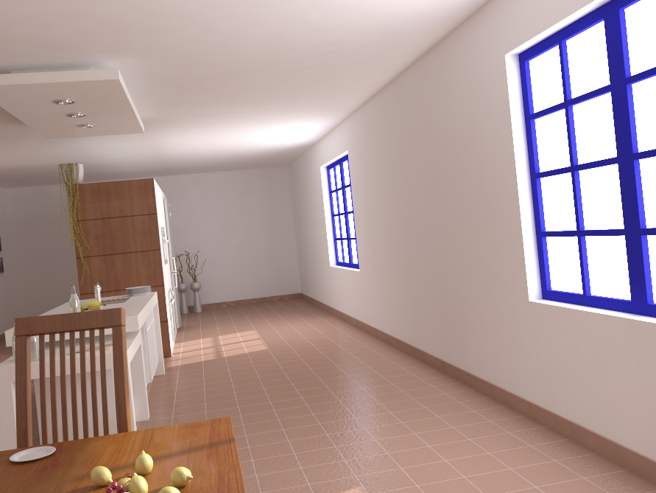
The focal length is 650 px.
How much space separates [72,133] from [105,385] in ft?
15.1

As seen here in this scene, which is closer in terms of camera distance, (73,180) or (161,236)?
(73,180)

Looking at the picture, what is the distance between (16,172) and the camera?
30.5ft

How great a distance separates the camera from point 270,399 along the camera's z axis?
16.3ft

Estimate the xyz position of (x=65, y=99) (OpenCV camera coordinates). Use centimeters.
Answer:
(-190, -106, 467)

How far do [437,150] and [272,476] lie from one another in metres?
2.70

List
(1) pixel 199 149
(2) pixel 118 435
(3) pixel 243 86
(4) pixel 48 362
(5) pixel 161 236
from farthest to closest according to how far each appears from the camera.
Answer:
1. (1) pixel 199 149
2. (5) pixel 161 236
3. (3) pixel 243 86
4. (4) pixel 48 362
5. (2) pixel 118 435

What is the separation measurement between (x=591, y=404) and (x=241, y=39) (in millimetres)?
2939

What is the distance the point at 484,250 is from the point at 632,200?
143cm

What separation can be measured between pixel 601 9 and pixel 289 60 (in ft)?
7.71

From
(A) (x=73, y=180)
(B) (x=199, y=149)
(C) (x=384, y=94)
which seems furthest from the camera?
(B) (x=199, y=149)

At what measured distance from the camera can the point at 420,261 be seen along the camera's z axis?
18.3ft

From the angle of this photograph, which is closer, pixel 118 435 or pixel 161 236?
pixel 118 435

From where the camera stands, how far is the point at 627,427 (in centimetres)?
303

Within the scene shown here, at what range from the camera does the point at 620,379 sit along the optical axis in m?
3.05

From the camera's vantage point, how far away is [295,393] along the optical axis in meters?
5.06

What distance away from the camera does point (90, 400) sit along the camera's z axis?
424 centimetres

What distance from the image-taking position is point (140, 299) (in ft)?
18.4

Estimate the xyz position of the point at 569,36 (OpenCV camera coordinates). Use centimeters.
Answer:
(122, -106, 329)

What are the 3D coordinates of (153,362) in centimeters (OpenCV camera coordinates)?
(-150, 100, 564)

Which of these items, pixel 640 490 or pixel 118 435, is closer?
pixel 118 435

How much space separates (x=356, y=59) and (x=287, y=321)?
5.04 meters

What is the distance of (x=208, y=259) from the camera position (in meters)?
12.0
